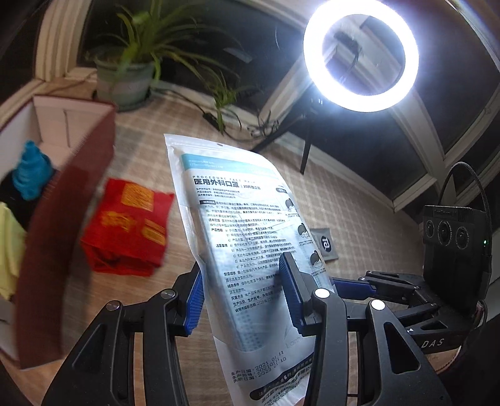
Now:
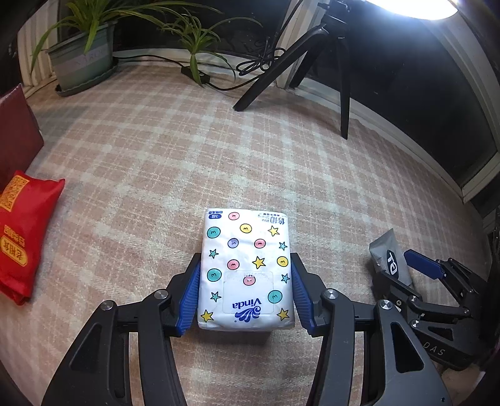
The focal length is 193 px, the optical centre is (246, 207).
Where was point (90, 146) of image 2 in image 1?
[169, 170]
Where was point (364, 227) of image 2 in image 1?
[313, 223]
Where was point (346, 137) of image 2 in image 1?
[303, 173]
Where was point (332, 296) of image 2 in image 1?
on the gripper
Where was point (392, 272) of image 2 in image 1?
[326, 246]
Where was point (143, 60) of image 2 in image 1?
[168, 94]
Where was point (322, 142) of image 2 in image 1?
[290, 178]
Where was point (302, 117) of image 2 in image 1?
[279, 161]
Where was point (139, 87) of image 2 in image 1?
[179, 125]
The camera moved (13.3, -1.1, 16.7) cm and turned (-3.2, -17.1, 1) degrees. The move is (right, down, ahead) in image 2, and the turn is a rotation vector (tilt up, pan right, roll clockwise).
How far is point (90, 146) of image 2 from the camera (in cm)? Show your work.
Same point in image 1: (169, 170)
Lens distortion: too large to triangulate
Estimated depth ≈ 15.0 cm
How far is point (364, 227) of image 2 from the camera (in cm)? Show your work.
Same point in image 1: (313, 223)
Lens distortion: too large to triangulate
Estimated depth ≈ 17.7 cm
